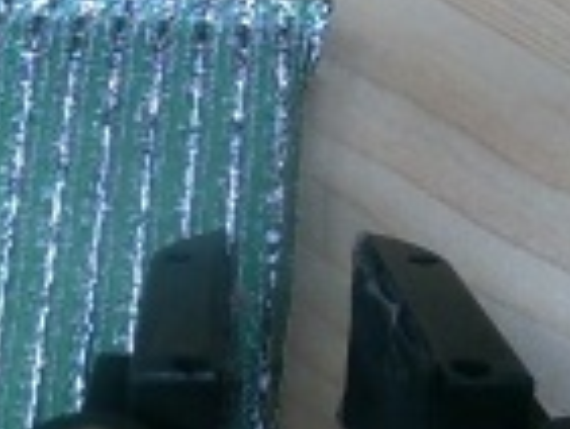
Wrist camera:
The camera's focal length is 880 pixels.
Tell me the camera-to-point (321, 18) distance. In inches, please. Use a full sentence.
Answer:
The camera is separated from point (321, 18) by 5.3 in.
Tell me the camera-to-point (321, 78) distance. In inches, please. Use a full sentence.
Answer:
The camera is separated from point (321, 78) by 5.8 in.
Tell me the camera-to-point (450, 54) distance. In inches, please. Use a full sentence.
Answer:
The camera is separated from point (450, 54) by 5.9 in.
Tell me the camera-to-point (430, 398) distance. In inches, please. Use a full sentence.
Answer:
The camera is separated from point (430, 398) by 3.0 in.
